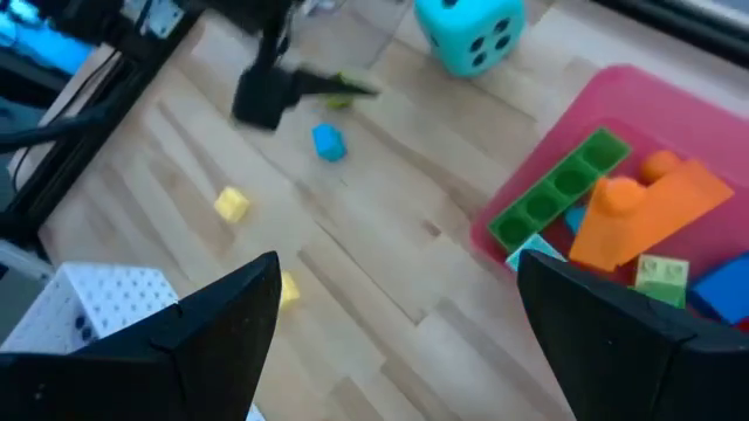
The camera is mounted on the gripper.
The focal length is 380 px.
relative to the blue block at (325, 135), is the teal die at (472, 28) down or up in the photo up
Right or left — which way should the gripper go to back away from the blue block at (325, 135)? right
How do I get the green block at (599, 153) to the location of the teal die at (472, 28)? Answer in camera directions: left/right, up/down, forward/back. In cm, please. 10.2 cm to the left, 11.4 cm up, 2.0 cm forward
Would the gripper fingertips undershoot the blue block at (325, 135) given a forward move of 20 cm? yes
